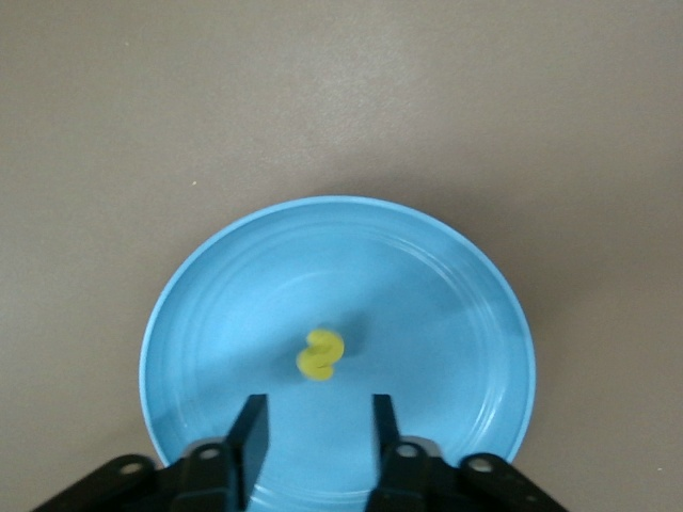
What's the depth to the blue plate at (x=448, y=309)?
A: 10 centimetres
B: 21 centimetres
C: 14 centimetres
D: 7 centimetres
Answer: B: 21 centimetres
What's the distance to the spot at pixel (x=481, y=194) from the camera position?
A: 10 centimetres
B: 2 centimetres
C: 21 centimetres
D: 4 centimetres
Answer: C: 21 centimetres
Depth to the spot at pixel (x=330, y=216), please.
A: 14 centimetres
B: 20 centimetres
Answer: B: 20 centimetres
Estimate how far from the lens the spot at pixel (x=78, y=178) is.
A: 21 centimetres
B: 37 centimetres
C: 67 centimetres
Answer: A: 21 centimetres
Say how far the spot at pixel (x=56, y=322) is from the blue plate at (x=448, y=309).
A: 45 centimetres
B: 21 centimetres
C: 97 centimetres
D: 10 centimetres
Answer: B: 21 centimetres
